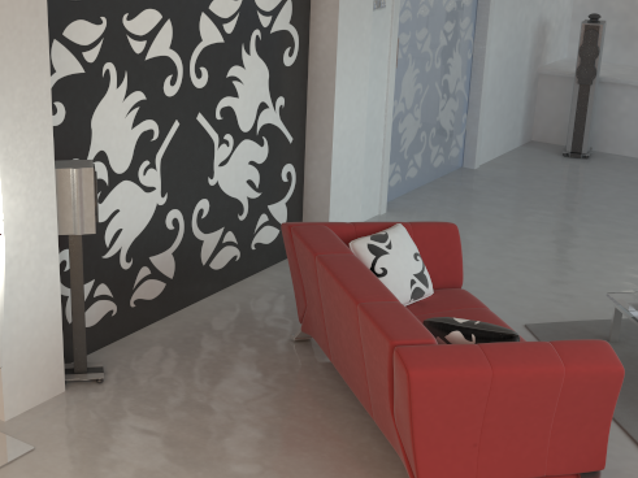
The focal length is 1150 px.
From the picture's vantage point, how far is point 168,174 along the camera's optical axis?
621cm

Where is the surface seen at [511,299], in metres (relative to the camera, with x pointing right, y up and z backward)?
(1.13, -0.36, -6.93)

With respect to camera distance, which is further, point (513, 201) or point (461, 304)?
point (513, 201)

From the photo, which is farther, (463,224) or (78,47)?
(463,224)

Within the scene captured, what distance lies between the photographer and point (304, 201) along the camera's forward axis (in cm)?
745

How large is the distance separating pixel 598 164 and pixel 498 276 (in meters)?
2.94

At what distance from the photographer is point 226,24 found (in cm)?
638

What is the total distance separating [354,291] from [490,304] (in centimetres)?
206

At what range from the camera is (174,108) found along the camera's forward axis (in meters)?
6.14

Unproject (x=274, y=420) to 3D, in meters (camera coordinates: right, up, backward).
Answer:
(-0.21, -0.85, -5.37)

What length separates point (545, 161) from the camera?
9860 millimetres

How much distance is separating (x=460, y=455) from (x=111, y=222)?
2284 millimetres

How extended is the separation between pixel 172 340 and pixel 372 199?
2520 mm

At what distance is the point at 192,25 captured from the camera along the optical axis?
241 inches

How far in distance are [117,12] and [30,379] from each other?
1.83 metres

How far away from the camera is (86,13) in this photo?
5.43 m

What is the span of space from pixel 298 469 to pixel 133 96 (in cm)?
211

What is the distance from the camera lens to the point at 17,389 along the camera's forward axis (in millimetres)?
5251

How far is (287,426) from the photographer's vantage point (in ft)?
17.4

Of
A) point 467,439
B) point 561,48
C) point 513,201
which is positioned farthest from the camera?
point 561,48

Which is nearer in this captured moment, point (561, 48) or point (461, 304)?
point (461, 304)

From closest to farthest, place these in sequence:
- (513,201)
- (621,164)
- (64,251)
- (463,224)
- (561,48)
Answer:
(64,251) → (463,224) → (513,201) → (621,164) → (561,48)

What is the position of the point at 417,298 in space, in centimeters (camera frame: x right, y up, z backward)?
(49, -29, -578)
